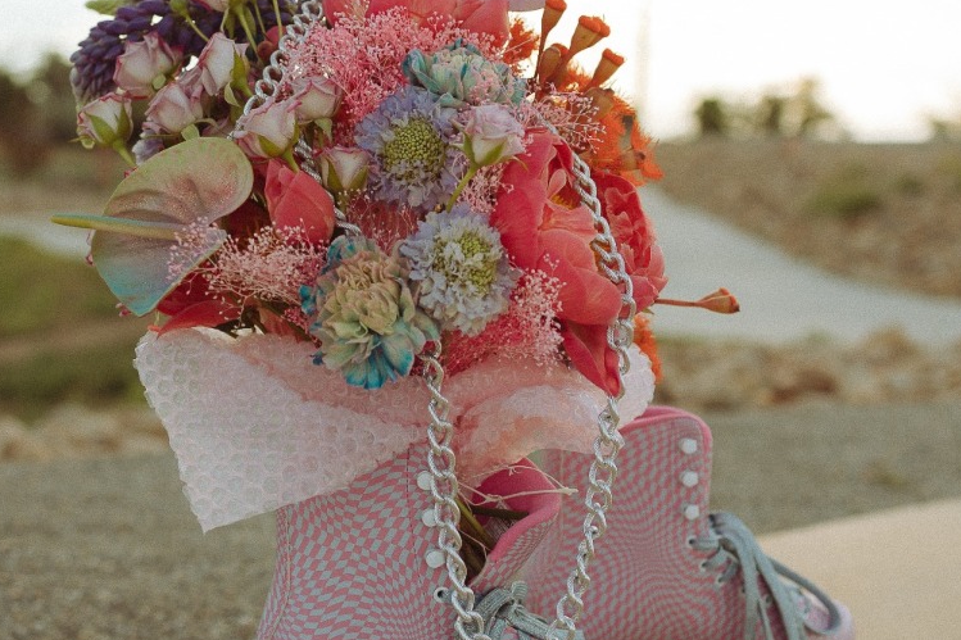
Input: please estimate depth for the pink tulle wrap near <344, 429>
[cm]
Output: About 122.7 centimetres
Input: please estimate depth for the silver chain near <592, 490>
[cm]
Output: About 125.6 centimetres
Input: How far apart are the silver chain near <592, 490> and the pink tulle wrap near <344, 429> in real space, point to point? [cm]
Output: About 14.3 centimetres
